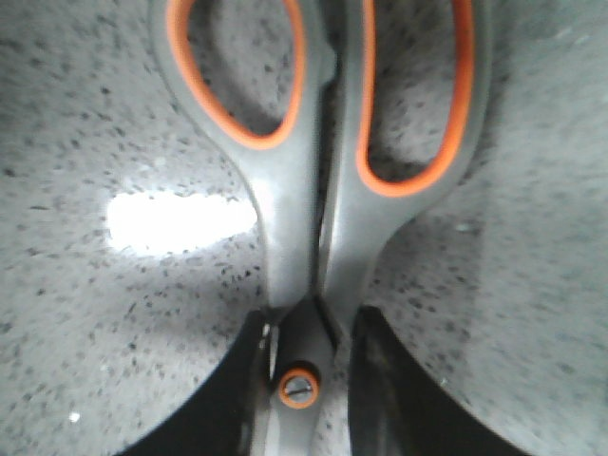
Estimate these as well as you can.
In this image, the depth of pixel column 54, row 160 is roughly 136 mm.
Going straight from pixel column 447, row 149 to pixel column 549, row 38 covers 49 mm.
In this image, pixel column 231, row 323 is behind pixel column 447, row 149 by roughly 31 mm.
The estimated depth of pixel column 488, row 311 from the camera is 143 mm.
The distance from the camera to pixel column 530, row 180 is 136 mm.
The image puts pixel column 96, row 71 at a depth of 132 mm.
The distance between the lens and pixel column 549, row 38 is 129 mm.
